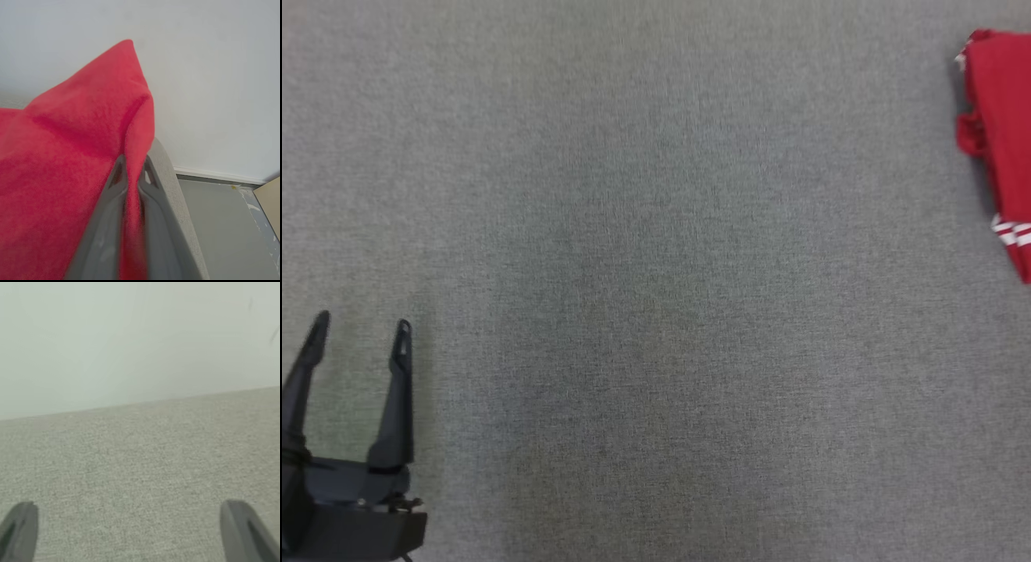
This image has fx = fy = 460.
### Find the real distance, not the image one, between the surface at [43, 395] and the plain white wall at [87, 286]. [inches] Return JSON.
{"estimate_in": 4.9}

### Range to the plain white wall at [87, 286]? [inches] Return JSON.
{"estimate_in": 19.1}

### Estimate depth: the surface at [224, 288]. [inches] Return JSON.
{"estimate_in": 20.2}

### What is the distance between the surface at [199, 481] and the surface at [278, 449], measured point to point? [inches] Return JSON.
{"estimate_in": 2.4}

### Are the camera and the surface at [57, 285] separated by more than 10 inches? Return JSON.
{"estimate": true}

